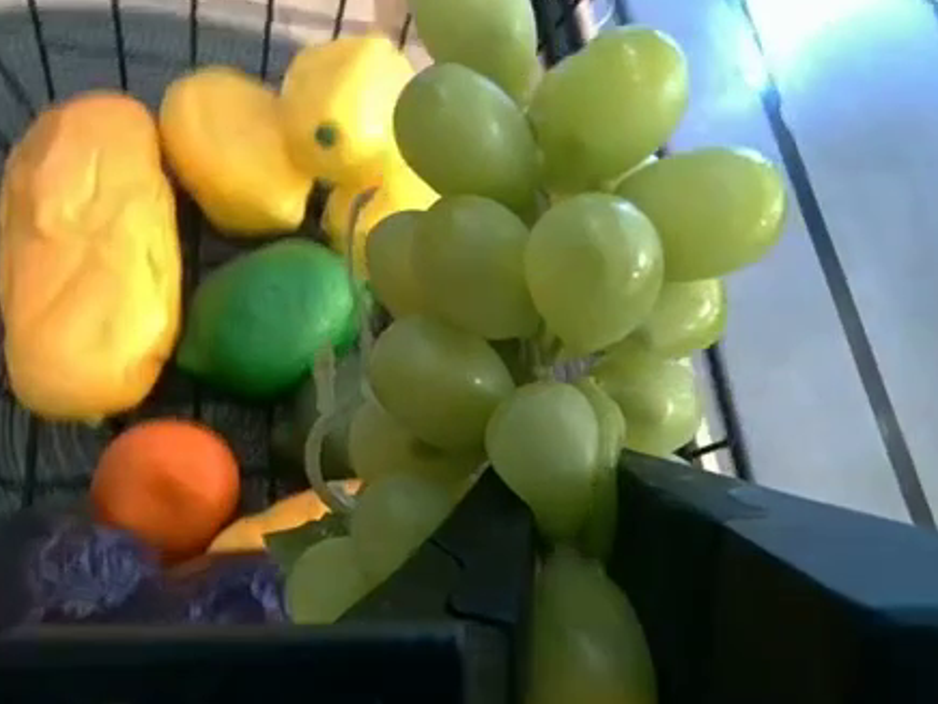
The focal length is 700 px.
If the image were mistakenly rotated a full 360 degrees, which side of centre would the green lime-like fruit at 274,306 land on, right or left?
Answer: Left
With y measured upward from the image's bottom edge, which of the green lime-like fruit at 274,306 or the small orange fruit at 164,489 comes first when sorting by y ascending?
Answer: The small orange fruit
